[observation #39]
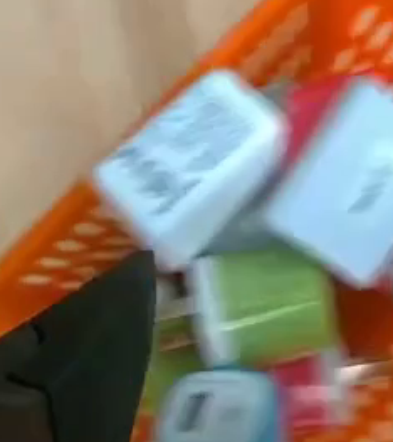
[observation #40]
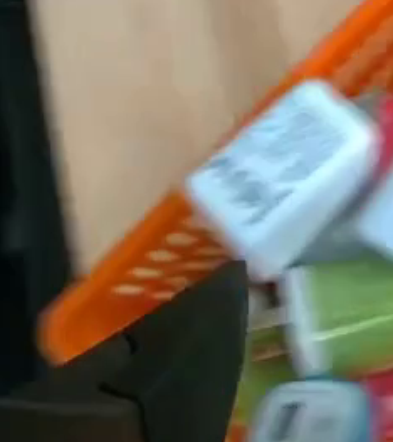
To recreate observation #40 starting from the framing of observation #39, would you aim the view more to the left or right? left
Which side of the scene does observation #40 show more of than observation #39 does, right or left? left
